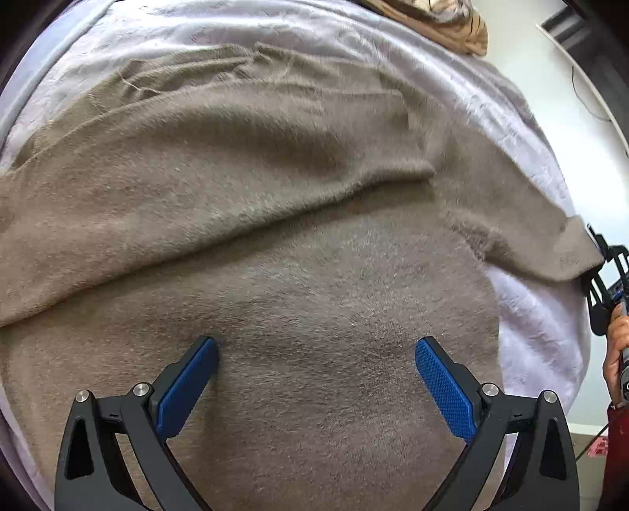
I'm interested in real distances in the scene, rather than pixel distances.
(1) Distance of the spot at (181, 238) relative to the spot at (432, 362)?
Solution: About 134 millimetres.
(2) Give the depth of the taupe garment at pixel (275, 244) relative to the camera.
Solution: About 132 millimetres.
